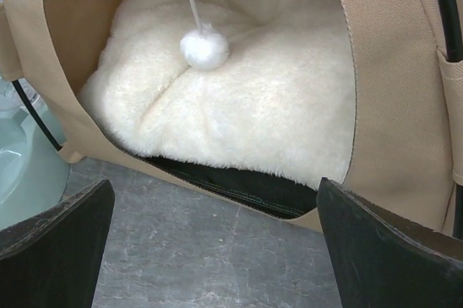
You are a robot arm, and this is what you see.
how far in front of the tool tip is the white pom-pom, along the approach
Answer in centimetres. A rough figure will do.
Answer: 16 centimeters
